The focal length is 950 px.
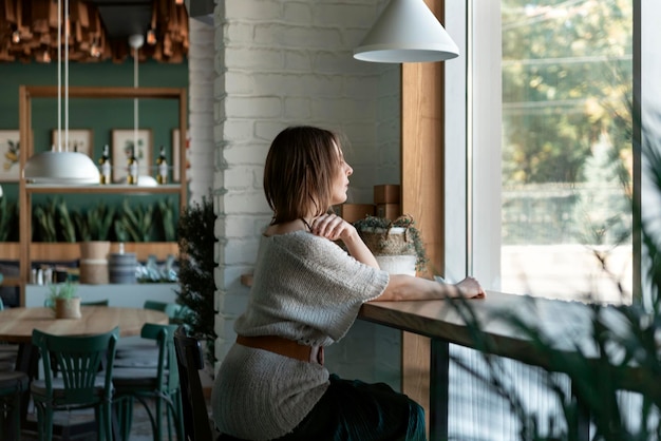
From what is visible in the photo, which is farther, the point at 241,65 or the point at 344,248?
the point at 241,65

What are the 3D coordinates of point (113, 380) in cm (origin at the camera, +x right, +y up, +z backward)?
(-114, -84, -500)

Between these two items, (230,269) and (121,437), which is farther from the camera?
(121,437)

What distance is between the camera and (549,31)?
9.34 ft

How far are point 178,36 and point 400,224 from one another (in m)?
7.35

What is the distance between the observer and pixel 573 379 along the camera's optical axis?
0.43 metres

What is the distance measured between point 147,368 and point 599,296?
539 centimetres

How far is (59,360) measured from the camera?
4637mm

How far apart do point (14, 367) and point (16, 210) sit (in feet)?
22.0

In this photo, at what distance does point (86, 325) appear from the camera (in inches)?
213

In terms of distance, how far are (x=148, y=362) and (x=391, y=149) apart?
9.17 feet

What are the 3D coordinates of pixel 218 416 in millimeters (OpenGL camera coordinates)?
(-268, -467, -2277)

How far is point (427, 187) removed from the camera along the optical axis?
329 centimetres

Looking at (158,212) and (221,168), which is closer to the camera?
(221,168)

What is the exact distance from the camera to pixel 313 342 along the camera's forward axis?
89.3 inches

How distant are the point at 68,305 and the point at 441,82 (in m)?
3.17

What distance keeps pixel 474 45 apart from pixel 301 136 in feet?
3.59

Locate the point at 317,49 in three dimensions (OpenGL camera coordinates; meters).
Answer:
(-0.05, 0.66, -3.66)

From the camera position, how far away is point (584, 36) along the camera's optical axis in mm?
2639

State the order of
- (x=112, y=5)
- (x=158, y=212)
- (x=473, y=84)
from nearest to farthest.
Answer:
(x=473, y=84), (x=112, y=5), (x=158, y=212)

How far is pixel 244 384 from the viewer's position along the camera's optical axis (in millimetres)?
2213

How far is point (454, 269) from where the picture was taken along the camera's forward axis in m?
3.26

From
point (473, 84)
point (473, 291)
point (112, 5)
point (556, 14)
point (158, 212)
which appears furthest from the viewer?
point (158, 212)
